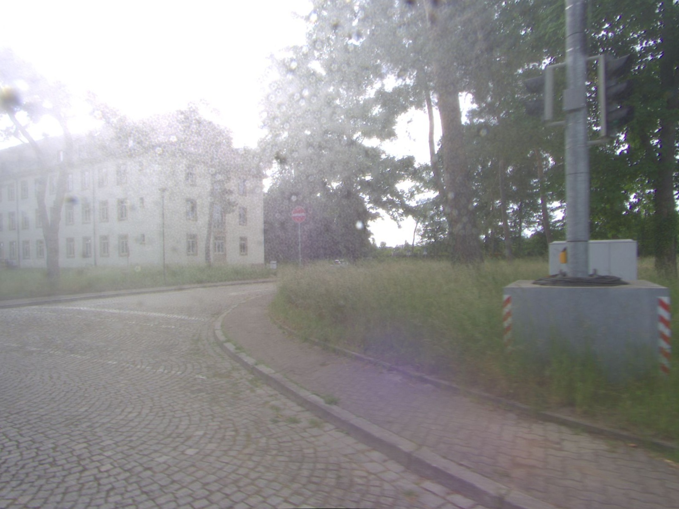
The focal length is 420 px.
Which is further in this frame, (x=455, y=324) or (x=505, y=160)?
(x=505, y=160)

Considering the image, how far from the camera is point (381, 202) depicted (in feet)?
64.2

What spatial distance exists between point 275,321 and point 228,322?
1316 mm

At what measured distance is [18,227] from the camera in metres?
50.5

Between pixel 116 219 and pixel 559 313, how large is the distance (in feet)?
150

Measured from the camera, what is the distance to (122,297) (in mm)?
17383

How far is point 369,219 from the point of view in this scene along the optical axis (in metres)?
20.4

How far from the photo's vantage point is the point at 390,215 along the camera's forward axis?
2041cm

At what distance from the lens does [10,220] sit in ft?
168

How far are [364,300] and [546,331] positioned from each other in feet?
12.4

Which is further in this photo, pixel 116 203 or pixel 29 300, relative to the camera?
pixel 116 203

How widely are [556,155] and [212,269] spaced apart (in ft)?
85.2

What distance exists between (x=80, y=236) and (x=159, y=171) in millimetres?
13648

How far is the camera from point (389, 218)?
20.2 m

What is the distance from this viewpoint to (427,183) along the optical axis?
22.5 metres

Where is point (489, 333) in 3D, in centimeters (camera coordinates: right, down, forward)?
(163, 82, 455)

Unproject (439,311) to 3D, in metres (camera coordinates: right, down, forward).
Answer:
(1.36, 0.75, 5.73)

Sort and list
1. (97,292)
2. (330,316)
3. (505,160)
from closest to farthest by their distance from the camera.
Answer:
1. (330,316)
2. (505,160)
3. (97,292)

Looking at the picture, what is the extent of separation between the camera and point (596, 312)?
412 cm

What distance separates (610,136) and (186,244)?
4222 centimetres

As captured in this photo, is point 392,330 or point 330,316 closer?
point 392,330

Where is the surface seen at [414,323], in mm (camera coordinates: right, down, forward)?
(1054, 931, 5876)

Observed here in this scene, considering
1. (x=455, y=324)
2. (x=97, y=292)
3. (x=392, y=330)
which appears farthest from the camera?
(x=97, y=292)
